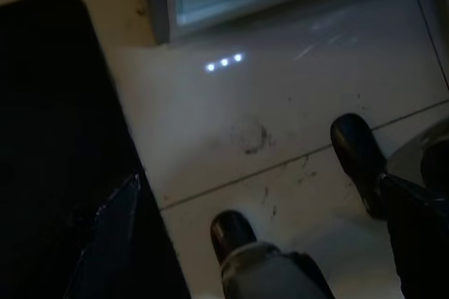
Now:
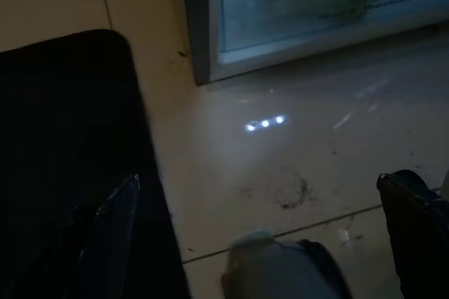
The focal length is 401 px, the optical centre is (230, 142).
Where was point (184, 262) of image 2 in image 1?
[161, 209]
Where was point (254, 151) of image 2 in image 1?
[217, 104]
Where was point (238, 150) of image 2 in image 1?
[202, 104]
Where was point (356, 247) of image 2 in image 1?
[310, 183]
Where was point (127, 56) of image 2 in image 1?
[85, 17]
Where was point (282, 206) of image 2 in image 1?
[245, 151]
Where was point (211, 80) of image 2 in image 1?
[171, 40]
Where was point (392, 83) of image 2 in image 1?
[341, 31]
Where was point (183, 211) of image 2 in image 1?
[155, 164]
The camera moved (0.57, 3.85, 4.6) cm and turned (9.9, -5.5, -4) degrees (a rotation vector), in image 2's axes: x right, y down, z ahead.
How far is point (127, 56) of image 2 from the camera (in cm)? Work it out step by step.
In image 1: (85, 17)
Lens distortion: small
Corrected for the turn = (85, 17) rotated by (-9.9, 5.5, 4) degrees = (138, 84)
Disparity in y = 84 - 56 = 28 px
Pixels from centre = 84 - 142 = -58 px
Depth = (focal length * move down - pixels from centre * move ahead) / disparity = (401 * 3.85 - (-58) * 4.6) / 28 = (1543.85 - (-266.8)) / 28 = 1810.65 / 28 = 64.7 cm
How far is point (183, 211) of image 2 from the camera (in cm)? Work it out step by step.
In image 1: (155, 164)
Lens distortion: small
Corrected for the turn = (155, 164) rotated by (-9.9, 5.5, 4) degrees = (189, 230)
Disparity in y = 230 - 211 = 19 px
Pixels from centre = 230 - 142 = 88 px
Depth = (focal length * move down - pixels from centre * move ahead) / disparity = (401 * 3.85 - 88 * 4.6) / 19 = (1543.85 - 404.8) / 19 = 1139.05 / 19 = 59.9 cm
